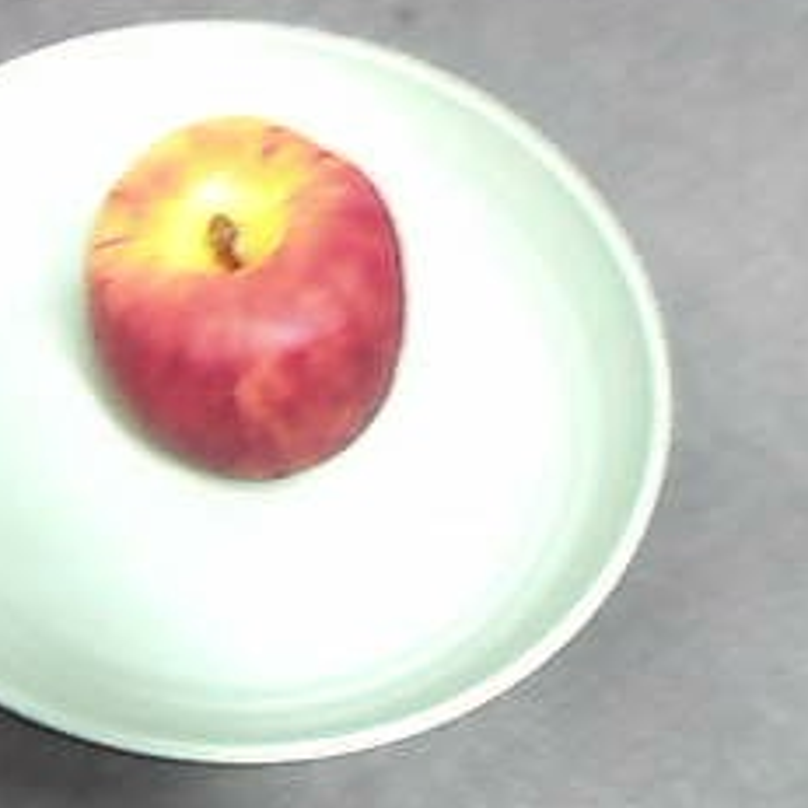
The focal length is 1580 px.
Question: In the sentence 'the apple is ___ than the green plate at pixel <145, 603>', which word makes the sentence true, smaller or bigger?
Answer: Smaller

Question: The left gripper takes the green plate at pixel <145, 603> and the right gripper takes the apple, both held across their width. Which gripper is opened further, left arm or right arm?
Answer: Left arm

Question: To drag the apple away from the centre of the photo, which way should it be pulled, left or right?
Answer: Left

Question: Where should a robot be, left or right of the apple, to pull it away from the side edge of the picture it's nearest?
Answer: Right

